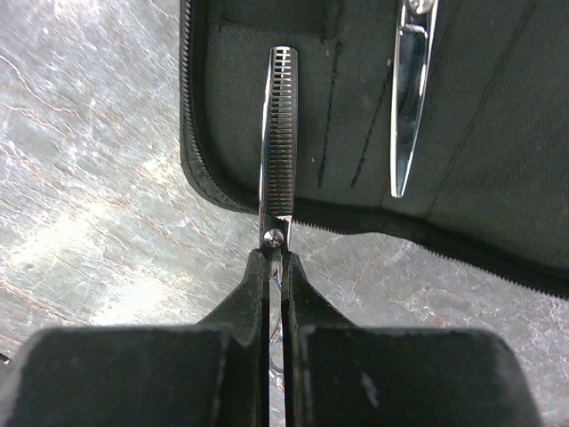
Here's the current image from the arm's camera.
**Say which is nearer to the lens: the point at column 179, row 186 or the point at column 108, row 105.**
The point at column 108, row 105

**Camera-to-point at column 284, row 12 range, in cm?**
11.1 cm

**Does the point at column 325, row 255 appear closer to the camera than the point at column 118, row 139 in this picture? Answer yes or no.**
No

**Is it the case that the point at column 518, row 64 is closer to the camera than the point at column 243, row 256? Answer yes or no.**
Yes

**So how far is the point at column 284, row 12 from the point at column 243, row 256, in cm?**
11.0 cm

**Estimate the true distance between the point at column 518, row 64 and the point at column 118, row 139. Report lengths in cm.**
15.1 cm

